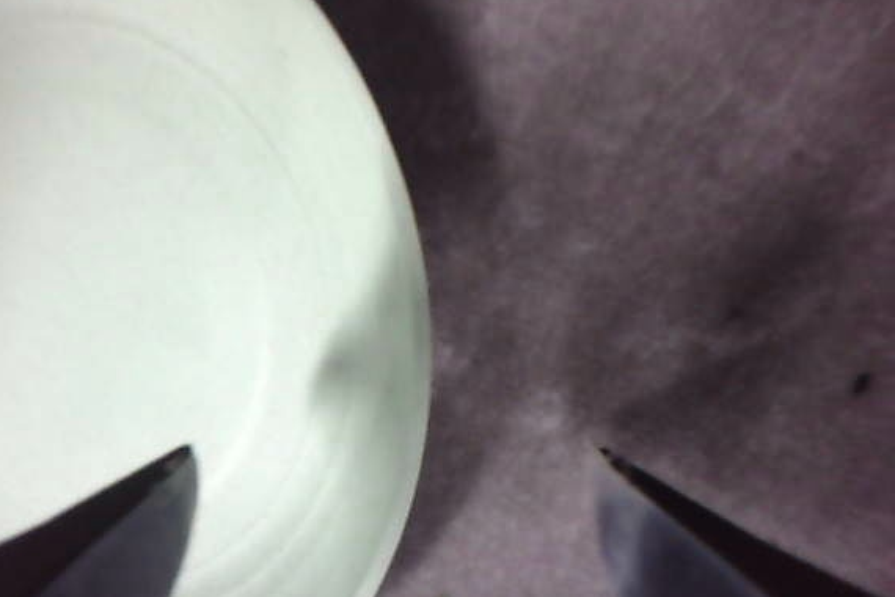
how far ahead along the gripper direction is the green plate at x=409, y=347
0.5 in.

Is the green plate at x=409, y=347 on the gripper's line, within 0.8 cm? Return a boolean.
False

